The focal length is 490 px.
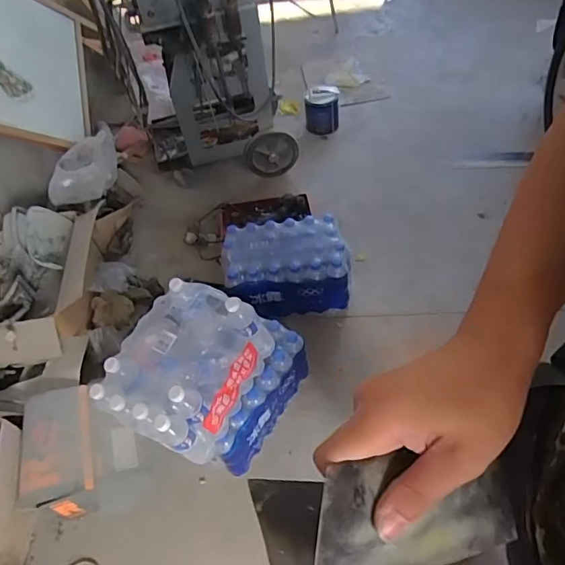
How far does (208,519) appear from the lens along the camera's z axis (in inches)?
50.74

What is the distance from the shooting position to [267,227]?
5.039 ft

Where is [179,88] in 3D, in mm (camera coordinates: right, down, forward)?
(-360, -680, 1734)

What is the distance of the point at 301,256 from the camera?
1466 mm

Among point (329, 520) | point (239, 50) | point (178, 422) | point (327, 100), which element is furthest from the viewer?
point (327, 100)

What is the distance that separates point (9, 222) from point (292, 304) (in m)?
0.900

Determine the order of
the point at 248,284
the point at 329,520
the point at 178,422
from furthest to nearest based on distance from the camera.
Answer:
the point at 248,284
the point at 178,422
the point at 329,520

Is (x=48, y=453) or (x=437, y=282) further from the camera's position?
(x=437, y=282)

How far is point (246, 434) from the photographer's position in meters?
1.220

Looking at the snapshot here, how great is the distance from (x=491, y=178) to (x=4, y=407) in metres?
1.783

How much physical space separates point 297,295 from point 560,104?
3.971 feet

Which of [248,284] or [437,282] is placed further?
[437,282]

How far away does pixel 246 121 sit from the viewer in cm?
182.2

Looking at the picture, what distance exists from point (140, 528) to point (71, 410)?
35.2 cm

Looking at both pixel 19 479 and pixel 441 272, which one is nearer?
pixel 19 479

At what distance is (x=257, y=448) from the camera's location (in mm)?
1302

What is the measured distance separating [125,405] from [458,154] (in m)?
1.574

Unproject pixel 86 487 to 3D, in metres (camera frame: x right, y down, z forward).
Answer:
(-0.472, 0.493, 1.190)

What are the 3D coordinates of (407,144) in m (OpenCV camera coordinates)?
(0.510, -0.565, 2.020)

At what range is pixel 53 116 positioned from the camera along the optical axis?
5.546ft

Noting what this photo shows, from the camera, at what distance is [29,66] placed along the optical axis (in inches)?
63.99

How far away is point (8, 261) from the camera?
1.489 metres

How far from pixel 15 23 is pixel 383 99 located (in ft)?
4.759
